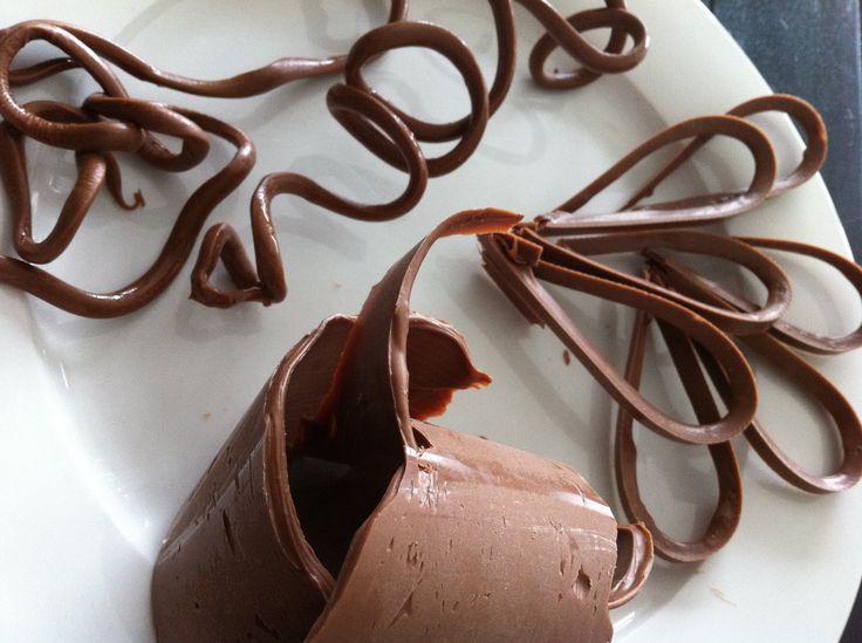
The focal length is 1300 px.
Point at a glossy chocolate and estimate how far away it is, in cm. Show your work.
Pixel: (388, 503)
Edges: (195, 492), (648, 534)
Size in the image = √((648 − 195)² + (534 − 492)²) = 455 px
Actual size ≈ 7.5 cm
Depth = focal length × actual size / size in the image = 1300 × 7.5 / 455 = 21.4 cm
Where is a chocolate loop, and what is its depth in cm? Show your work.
Pixel: (593, 361)
Edges: (480, 244), (750, 419)
Size in the image = √((750 − 480)² + (419 − 244)²) = 322 px
Actual size ≈ 7.0 cm
Depth = focal length × actual size / size in the image = 1300 × 7.0 / 322 = 28.3 cm
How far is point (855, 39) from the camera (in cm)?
35.2
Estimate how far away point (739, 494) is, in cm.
28.7
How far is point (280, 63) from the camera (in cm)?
27.5
